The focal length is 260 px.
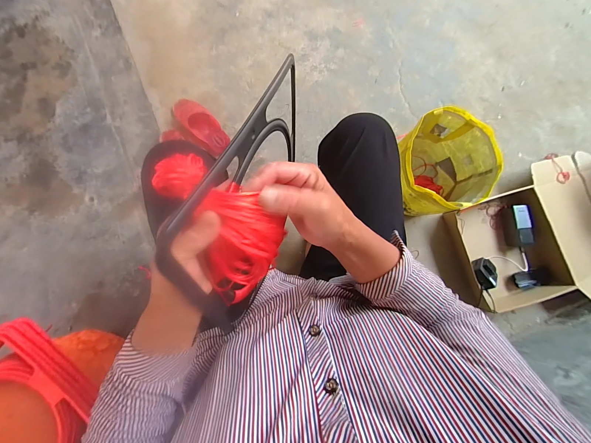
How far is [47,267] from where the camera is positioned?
841 millimetres

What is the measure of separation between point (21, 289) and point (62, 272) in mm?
150

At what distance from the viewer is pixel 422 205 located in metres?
0.644

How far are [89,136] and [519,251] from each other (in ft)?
4.726

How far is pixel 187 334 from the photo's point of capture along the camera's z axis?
0.948 ft

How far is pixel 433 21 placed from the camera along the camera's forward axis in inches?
35.19

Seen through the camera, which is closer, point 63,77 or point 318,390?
point 318,390

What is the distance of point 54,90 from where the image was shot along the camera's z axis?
0.919 metres

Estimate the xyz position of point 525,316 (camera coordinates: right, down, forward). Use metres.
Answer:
(0.672, 0.279, 0.752)

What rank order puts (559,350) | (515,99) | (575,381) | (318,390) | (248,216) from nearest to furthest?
1. (248,216)
2. (318,390)
3. (575,381)
4. (559,350)
5. (515,99)

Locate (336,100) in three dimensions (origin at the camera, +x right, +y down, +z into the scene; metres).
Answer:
(0.142, -0.417, 0.886)

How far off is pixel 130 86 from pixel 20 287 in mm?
760

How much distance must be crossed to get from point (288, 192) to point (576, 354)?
2.726ft

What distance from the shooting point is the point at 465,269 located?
75.8 centimetres

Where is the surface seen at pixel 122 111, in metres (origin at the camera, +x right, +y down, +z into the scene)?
(-0.599, -0.380, 0.889)

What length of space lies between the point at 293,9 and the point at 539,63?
86.5cm

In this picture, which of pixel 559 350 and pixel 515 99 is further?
pixel 515 99

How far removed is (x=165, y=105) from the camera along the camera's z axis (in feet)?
2.810

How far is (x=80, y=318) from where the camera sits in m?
0.843

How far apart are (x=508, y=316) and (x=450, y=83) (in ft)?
2.548

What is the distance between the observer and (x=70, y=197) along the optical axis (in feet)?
2.847

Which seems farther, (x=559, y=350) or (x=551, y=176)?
(x=551, y=176)

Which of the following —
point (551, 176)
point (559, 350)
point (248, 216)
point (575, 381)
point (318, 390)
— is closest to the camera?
point (248, 216)
